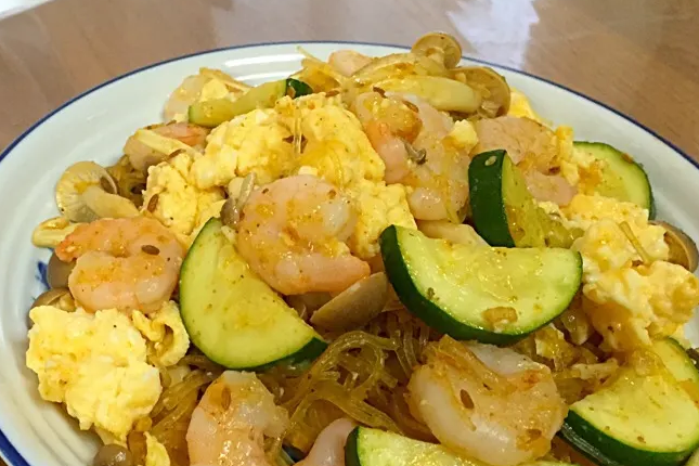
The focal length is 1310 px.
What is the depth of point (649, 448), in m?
0.290
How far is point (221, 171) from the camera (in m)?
0.346
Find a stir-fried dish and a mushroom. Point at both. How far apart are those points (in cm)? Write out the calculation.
Stir-fried dish: pixel (374, 315), depth ≈ 31.9 cm
Mushroom: pixel (353, 305), depth ≈ 31.1 cm
Difference across the image ≈ 0.7 cm
Depth difference = 31.9 - 31.1 = 0.8 cm
Total distance = √(difference across the image² + depth difference²) = √(0.7² + 0.8²) = 1.1 cm
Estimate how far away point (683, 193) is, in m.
0.365
